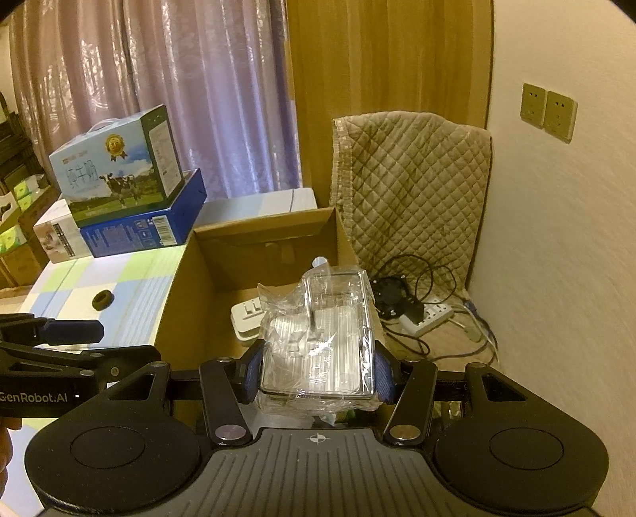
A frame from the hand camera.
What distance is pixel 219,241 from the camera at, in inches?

16.4 inches

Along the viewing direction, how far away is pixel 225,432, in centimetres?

5.7 centimetres

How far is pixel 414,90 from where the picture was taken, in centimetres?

58.2 centimetres

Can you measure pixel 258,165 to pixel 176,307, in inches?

52.9 inches

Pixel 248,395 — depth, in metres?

0.097 metres

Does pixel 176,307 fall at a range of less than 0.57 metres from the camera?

yes

